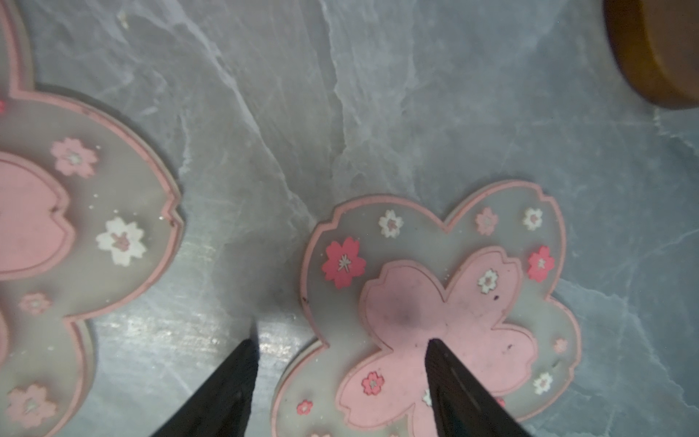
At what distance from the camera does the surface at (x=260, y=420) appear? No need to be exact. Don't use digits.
Four inches.
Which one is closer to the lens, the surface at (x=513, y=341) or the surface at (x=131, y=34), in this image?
The surface at (x=131, y=34).
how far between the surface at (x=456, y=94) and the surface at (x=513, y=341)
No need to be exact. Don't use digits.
Four inches.
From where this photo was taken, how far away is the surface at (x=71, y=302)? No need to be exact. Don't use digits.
Three inches.
